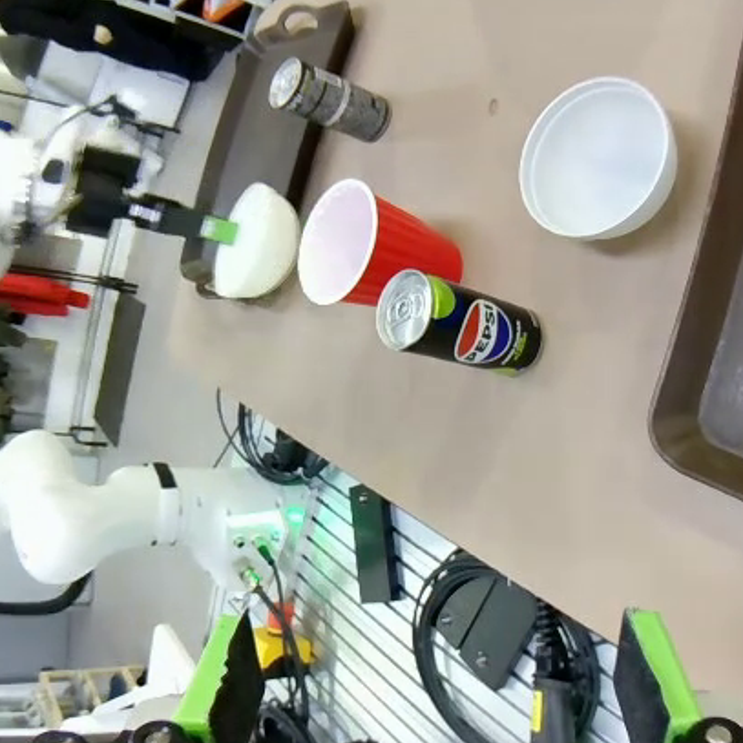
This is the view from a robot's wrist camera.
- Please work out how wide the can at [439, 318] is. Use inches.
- About 1.8 inches across.
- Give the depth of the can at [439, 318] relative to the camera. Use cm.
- Around 39.4 centimetres.
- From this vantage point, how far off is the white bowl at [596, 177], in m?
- The camera is 0.437 metres from the white bowl at [596, 177].
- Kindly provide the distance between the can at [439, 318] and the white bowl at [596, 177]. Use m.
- Around 0.165 metres.
